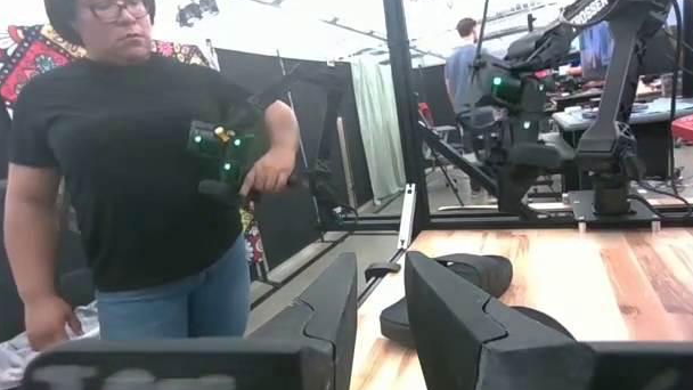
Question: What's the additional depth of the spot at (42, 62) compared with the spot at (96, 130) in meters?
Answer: 1.012

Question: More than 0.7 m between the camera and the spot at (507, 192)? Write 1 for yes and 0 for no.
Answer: 0

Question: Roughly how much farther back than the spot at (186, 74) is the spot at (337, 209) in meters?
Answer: 0.172

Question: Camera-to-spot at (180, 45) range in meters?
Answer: 2.402

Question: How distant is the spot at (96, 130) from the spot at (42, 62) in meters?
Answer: 1.460

